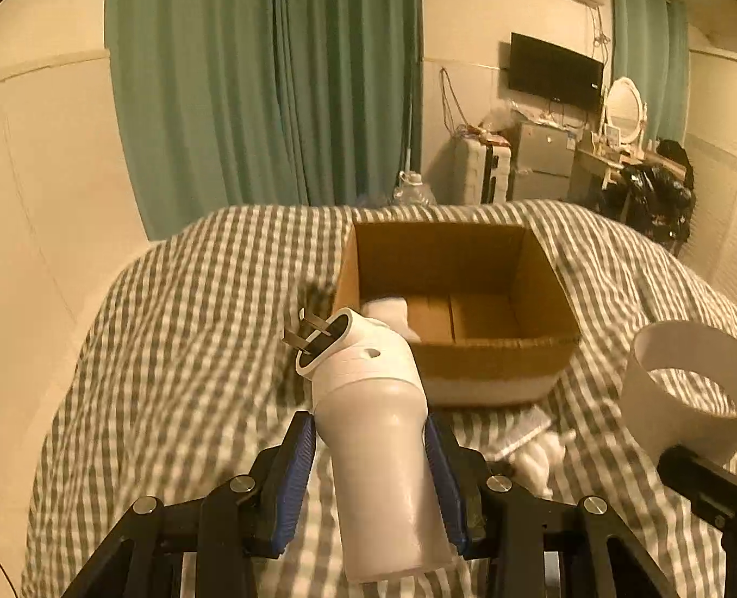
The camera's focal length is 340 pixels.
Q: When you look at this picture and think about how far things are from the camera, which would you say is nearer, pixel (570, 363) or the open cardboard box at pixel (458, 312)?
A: Closer: pixel (570, 363)
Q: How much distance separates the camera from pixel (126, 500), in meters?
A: Maybe 0.17 meters.
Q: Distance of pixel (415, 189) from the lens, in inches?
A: 65 inches, roughly.
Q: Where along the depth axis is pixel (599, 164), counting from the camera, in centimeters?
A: The depth is 166 centimeters.
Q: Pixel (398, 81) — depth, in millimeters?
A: Close to 1903 millimeters.
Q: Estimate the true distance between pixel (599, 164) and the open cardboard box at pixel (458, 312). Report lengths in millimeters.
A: Just about 2066 millimeters.
